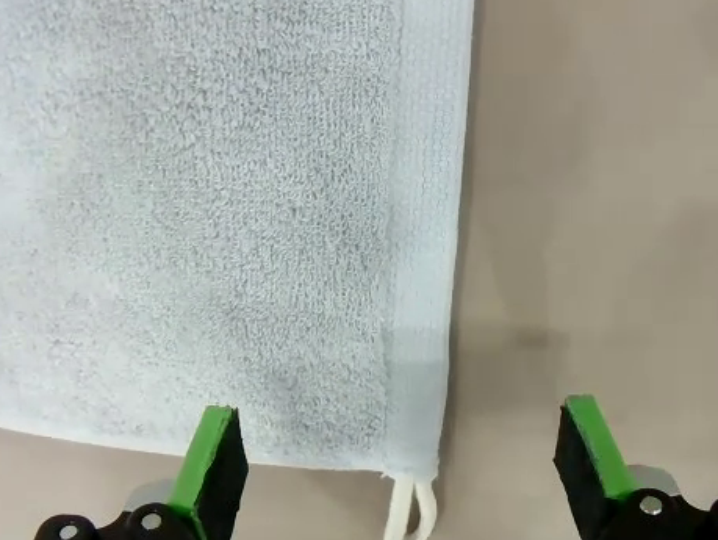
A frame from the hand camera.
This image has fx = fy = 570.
**Where along the depth axis is the surface at 559,517, counting from the camera? Report lengths in cm.**
17.9 cm

**From the camera's point of view, is the surface at 617,235 more than 30 cm away?**
Nope

**Compare the depth of the surface at 598,143 and the surface at 114,345; which is closer to the camera?**
The surface at 598,143

**closer one? the surface at 523,97 / the surface at 232,284**
The surface at 523,97

**What's the distance to the surface at 205,207 from the camera position? Report lengths in cm.**
14.8 cm

**So how far is the surface at 617,235 from the surface at 205,207? Report lengths in cm.**
11.1 cm

